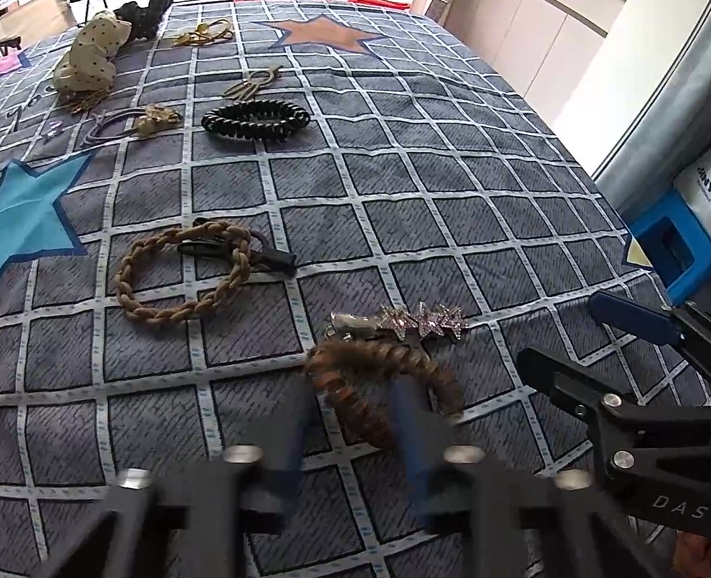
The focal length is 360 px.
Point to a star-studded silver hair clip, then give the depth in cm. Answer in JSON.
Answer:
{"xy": [409, 323], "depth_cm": 14.6}

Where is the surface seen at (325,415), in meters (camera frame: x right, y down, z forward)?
(-0.011, 0.045, 0.123)

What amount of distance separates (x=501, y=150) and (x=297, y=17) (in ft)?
0.980

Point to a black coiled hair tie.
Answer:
[257,120]

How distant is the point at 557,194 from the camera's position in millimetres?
235

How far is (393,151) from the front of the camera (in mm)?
211

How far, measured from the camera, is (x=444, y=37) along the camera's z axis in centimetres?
38.7

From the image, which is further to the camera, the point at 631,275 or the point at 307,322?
the point at 631,275

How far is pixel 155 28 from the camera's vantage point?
26.3 cm

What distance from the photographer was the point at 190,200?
16.3 cm

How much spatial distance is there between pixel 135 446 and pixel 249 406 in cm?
4.6

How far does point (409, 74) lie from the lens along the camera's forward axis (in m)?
0.281

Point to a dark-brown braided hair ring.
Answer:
(386,388)

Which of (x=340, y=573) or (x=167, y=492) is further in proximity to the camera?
(x=340, y=573)

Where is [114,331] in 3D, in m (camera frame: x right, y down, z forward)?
(-0.097, 0.017, 0.122)

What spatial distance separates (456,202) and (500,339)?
8.6cm

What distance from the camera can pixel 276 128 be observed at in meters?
0.195

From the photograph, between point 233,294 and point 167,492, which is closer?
point 167,492

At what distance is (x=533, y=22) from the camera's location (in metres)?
1.096

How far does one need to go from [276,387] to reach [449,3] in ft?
6.968
